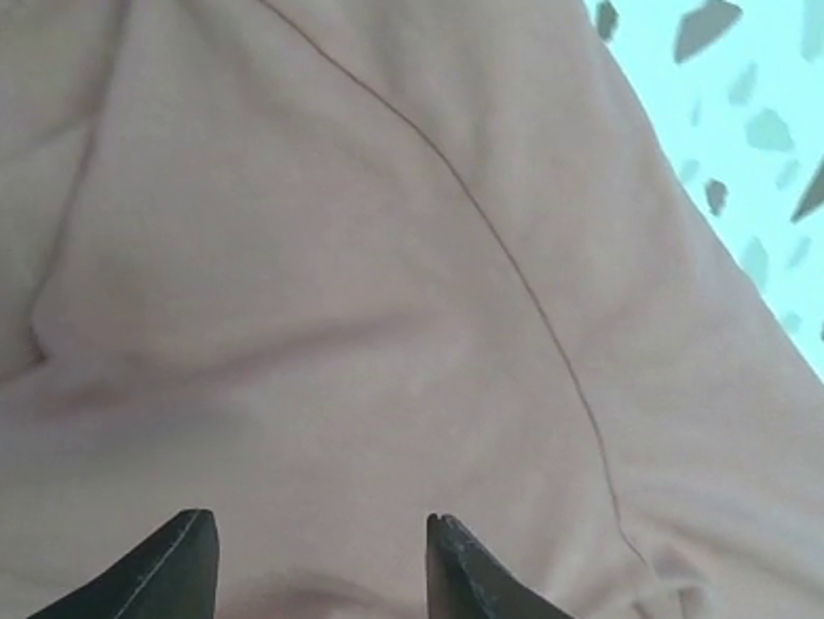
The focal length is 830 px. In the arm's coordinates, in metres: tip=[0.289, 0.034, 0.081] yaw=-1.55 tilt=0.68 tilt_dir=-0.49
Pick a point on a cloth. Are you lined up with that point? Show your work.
Cloth: at (254, 199)
Spot straight below the gripper: (224, 417)
Offset right in the picture ~ 0.009 m
Offset up in the picture ~ 0.055 m
Picture right, in the arm's axes = (cos(yaw), sin(yaw)) = (cos(-1.55), sin(-1.55)) = (0.021, -1.000)
Picture up, in the arm's axes = (-sin(yaw), cos(yaw)) = (1.000, 0.021)
Move = offset right * picture right + offset up * picture up = 0.009 * (0.021, -1.000) + 0.055 * (1.000, 0.021) = (0.055, -0.008) m
Target = tip + move = (0.289, 0.034) + (0.055, -0.008) = (0.344, 0.026) m
Length of the move = sqrt(0.055**2 + (-0.008)**2) = 0.056 m
Lined up (within 0.02 m)? 0.056 >= 0.02, so no
